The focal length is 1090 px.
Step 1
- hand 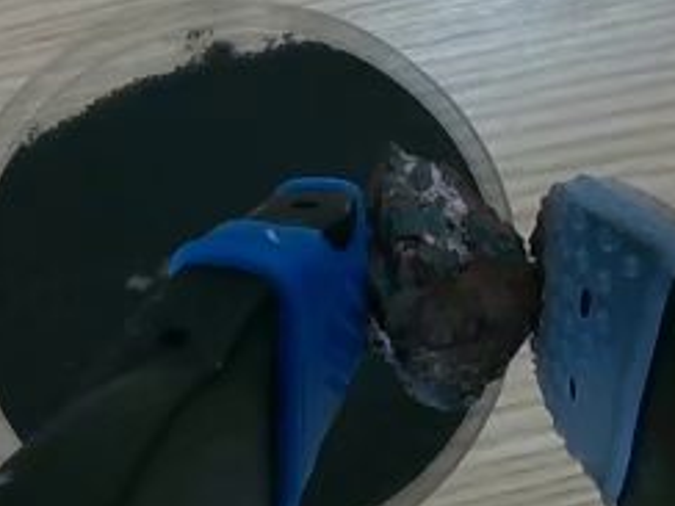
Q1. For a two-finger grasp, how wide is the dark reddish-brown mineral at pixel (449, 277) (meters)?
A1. About 0.022 m

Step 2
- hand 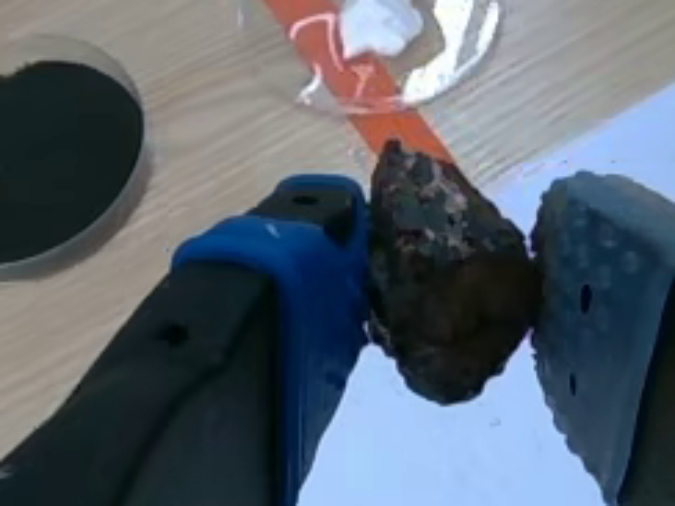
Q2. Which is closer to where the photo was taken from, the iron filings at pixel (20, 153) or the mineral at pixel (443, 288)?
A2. The mineral

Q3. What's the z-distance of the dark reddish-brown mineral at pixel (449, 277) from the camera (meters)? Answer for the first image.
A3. About 0.139 m

